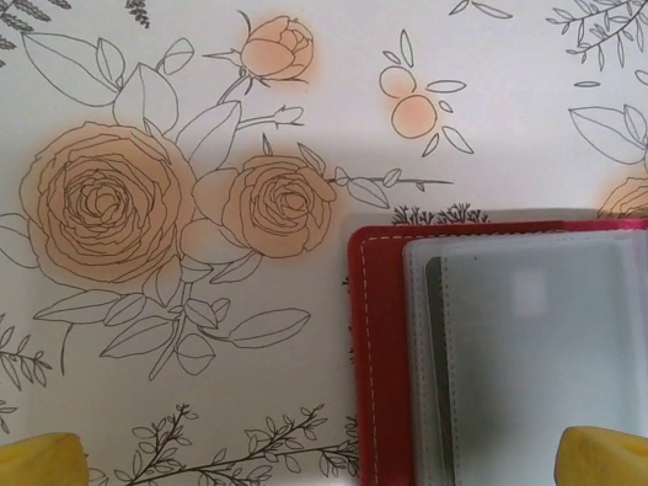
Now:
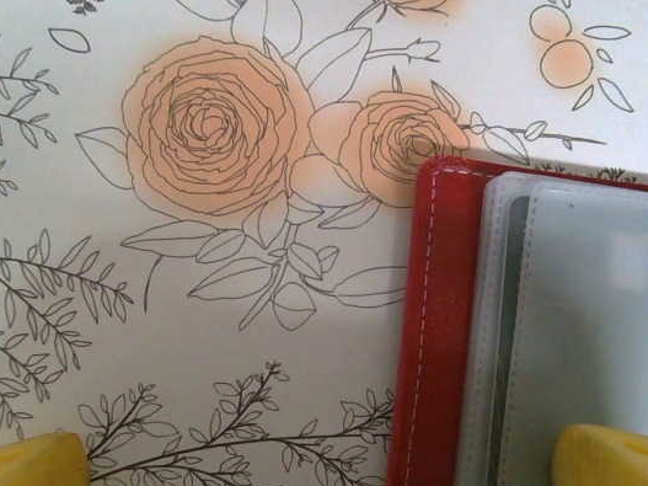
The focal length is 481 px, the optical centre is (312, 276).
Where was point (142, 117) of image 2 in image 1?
[39, 201]
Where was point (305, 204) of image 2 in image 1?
[196, 264]
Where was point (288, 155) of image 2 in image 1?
[176, 222]
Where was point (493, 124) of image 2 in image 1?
[355, 176]
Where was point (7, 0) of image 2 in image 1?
out of view
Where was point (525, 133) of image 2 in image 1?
[383, 181]
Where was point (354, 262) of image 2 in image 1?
[244, 310]
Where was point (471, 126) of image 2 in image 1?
[336, 179]
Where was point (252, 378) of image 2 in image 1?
[165, 420]
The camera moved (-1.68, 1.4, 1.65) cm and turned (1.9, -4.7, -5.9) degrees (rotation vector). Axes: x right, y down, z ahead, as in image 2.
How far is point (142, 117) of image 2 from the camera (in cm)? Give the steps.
Same point in image 1: (39, 201)
Lens distortion: small
With the camera's turn undone = (39, 201) rotated by (-1.9, 4.7, 5.9) degrees = (98, 196)
Shift in y = 196 - 117 = 79 px
Pixels from centre = 196 - 276 = -80 px
Depth = (focal length * move down - pixels from centre * move ahead) / shift = (481 * 1.4 - (-80) * 1.65) / 79 = (673.4 - (-132)) / 79 = 805.4 / 79 = 10.2 cm
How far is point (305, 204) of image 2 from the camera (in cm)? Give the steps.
Same point in image 1: (196, 264)
Lens distortion: small
With the camera's turn undone = (196, 264) rotated by (-1.9, 4.7, 5.9) degrees = (238, 270)
Shift in x = 238 - 305 = -67 px
Pixels from centre = 238 - 312 = -74 px
Depth = (focal length * move right - pixels from centre * move ahead) / shift = (481 * (-1.68) - (-74) * 1.65) / (-67) = (-808.08 - (-122.1)) / (-67) = -685.98 / (-67) = 10.2 cm
